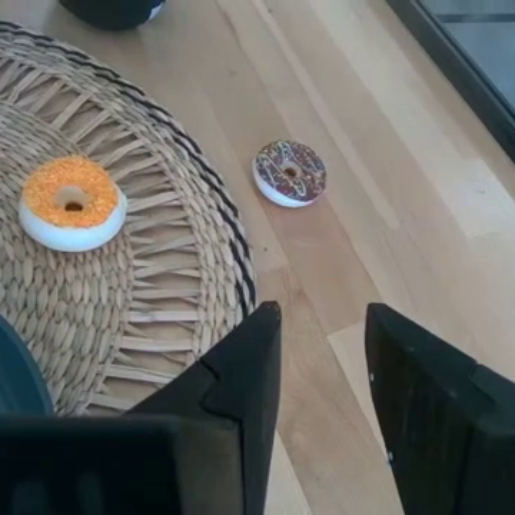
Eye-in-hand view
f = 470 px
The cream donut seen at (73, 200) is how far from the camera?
The camera is 22.9 centimetres from the cream donut seen at (73, 200).
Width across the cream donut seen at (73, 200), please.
4.7 centimetres
